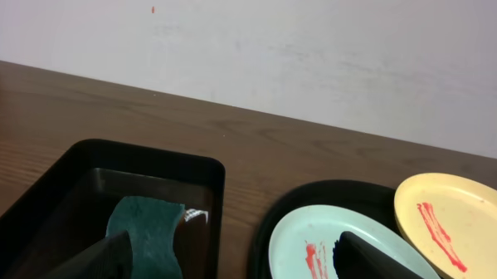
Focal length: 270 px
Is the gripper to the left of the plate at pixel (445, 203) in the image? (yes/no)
yes
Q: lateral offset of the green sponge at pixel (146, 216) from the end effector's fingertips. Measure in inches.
3.4 to the left
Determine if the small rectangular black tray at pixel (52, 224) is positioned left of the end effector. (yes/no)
yes
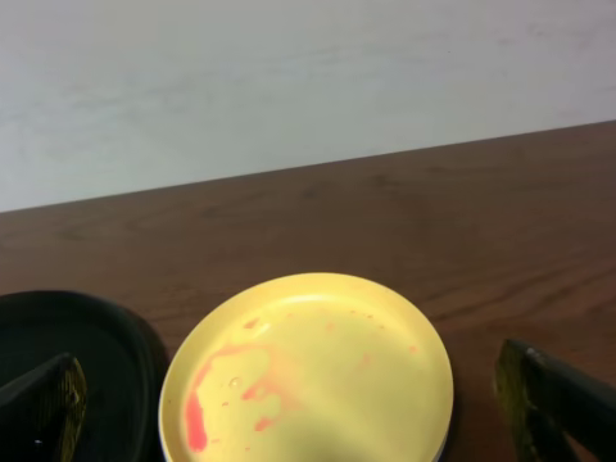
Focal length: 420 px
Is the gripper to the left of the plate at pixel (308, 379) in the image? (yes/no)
yes
